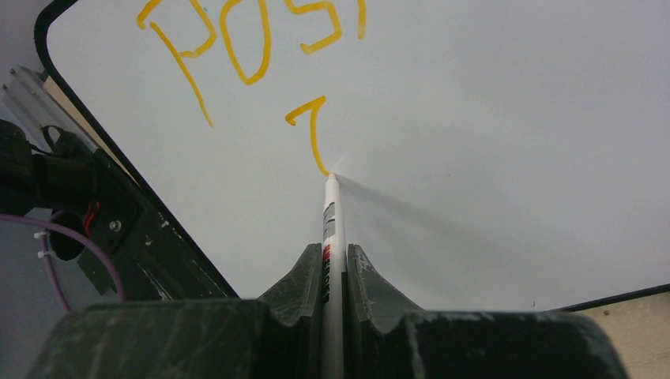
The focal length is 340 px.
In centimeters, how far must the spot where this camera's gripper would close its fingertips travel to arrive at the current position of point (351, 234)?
7.5

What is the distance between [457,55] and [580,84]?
0.059m

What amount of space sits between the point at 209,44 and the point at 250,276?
15.6 centimetres

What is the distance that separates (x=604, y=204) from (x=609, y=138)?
3.9 cm

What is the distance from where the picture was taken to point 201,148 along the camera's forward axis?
20.8 centimetres

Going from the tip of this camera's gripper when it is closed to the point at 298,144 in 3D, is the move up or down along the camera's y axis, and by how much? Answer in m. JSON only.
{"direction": "up", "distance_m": 0.055}

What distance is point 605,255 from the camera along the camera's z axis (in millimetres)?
201

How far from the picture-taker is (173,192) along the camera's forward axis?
0.225 metres

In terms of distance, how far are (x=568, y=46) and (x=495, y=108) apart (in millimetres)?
39

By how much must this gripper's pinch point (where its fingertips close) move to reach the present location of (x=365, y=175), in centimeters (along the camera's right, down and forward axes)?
(1.6, -3.7, 5.3)

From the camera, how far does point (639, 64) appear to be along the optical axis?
0.494 feet

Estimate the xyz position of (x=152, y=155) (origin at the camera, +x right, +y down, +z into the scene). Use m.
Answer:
(-0.119, -0.025, 0.214)

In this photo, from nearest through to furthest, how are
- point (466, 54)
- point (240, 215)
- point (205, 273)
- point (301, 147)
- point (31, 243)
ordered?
point (466, 54)
point (301, 147)
point (240, 215)
point (205, 273)
point (31, 243)

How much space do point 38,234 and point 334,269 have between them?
0.550 m

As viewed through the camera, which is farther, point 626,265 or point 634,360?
point 634,360

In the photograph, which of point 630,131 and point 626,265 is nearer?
point 630,131

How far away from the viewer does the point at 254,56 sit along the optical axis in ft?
0.588

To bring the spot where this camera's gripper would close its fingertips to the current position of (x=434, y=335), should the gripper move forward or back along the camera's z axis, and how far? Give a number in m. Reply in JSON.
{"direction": "back", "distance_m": 0.116}

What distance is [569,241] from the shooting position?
0.655 feet

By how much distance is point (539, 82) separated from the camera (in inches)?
6.38

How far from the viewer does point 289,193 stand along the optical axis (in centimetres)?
21.4

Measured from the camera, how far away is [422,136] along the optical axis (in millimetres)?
185

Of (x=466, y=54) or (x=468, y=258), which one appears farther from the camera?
(x=468, y=258)

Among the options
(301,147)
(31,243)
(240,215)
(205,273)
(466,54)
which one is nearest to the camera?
(466,54)

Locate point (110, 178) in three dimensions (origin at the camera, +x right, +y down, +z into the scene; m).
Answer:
(-0.295, -0.020, 0.433)

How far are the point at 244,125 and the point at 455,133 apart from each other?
0.117 meters

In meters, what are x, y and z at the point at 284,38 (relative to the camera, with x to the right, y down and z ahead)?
(-0.029, -0.079, 0.173)
